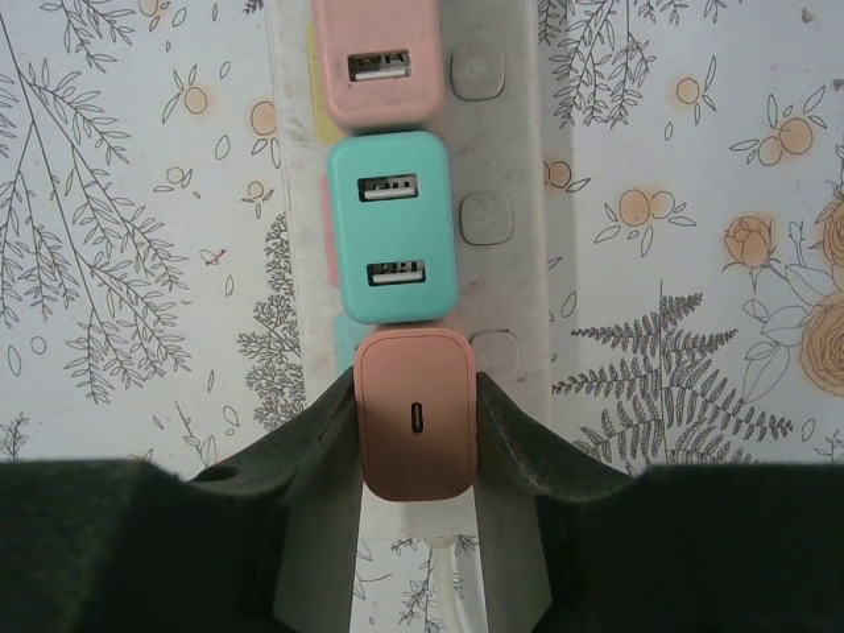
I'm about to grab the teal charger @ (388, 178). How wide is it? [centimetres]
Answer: 2.5
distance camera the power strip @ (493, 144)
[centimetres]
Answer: 15.1
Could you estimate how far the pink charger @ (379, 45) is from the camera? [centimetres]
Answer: 10.3
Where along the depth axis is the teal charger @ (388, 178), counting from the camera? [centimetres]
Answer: 11.4
